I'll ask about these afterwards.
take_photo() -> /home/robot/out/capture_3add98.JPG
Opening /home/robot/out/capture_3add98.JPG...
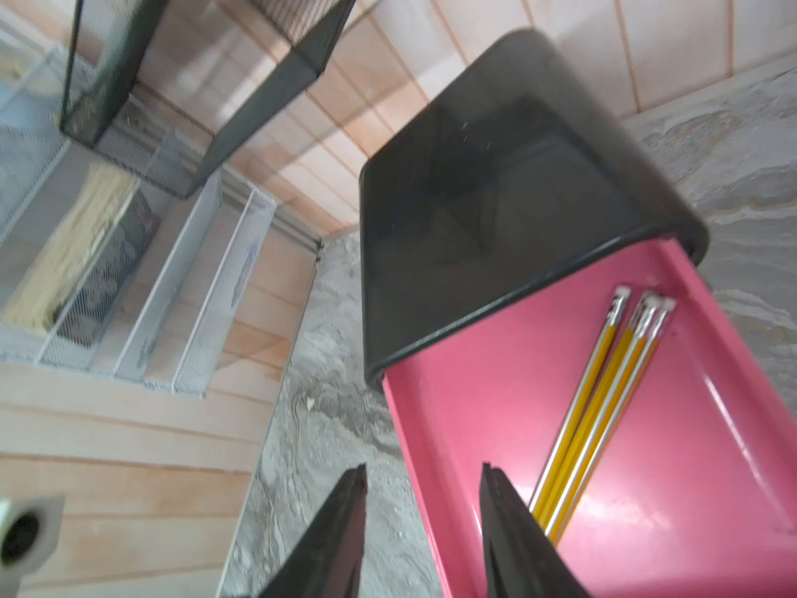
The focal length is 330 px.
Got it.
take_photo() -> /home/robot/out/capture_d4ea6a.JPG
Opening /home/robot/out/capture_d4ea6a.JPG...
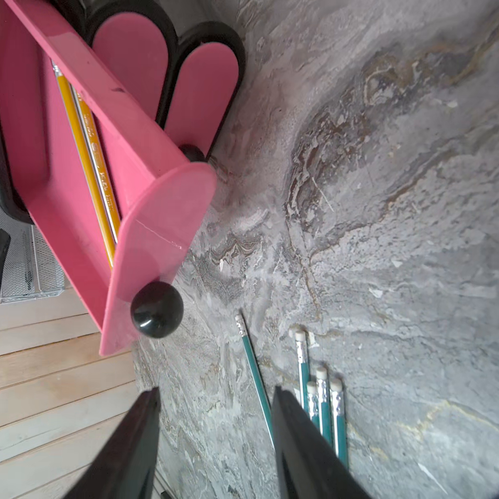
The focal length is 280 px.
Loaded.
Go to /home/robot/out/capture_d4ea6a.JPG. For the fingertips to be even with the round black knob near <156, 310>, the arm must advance 6 centimeters.
